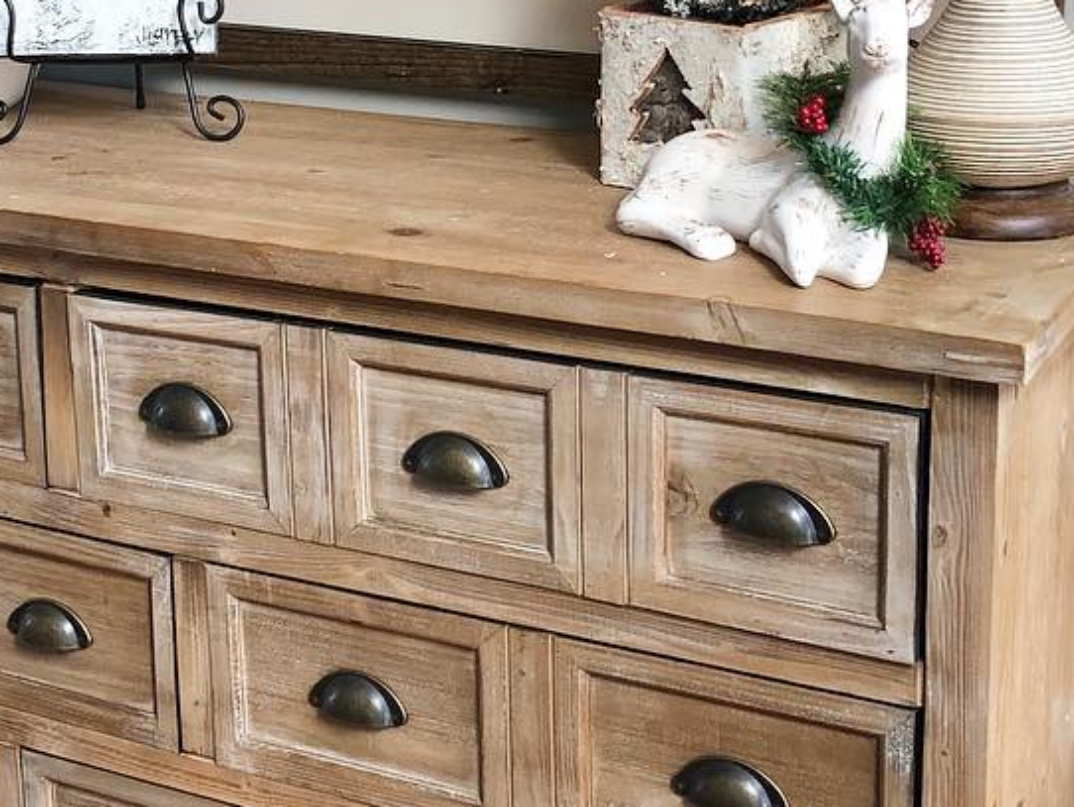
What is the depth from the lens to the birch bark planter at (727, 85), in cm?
166.7
